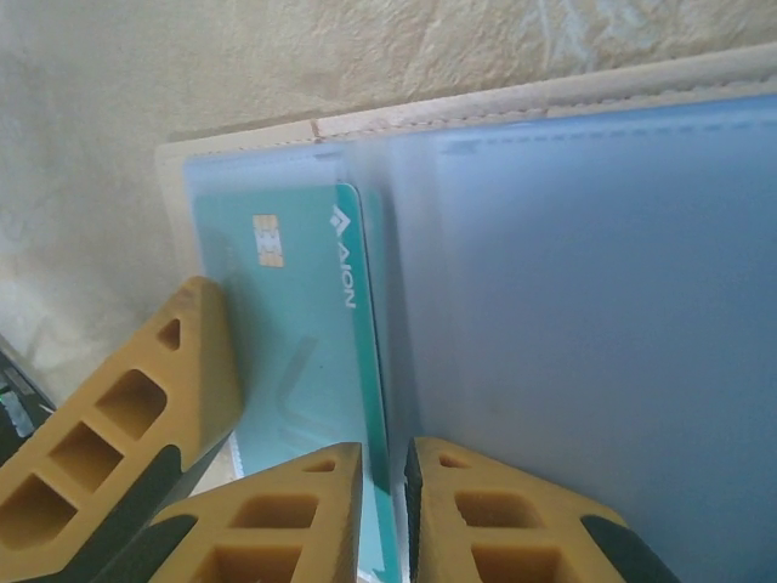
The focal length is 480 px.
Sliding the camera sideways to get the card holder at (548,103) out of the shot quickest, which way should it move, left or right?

Left

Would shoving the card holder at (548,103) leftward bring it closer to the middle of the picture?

Yes

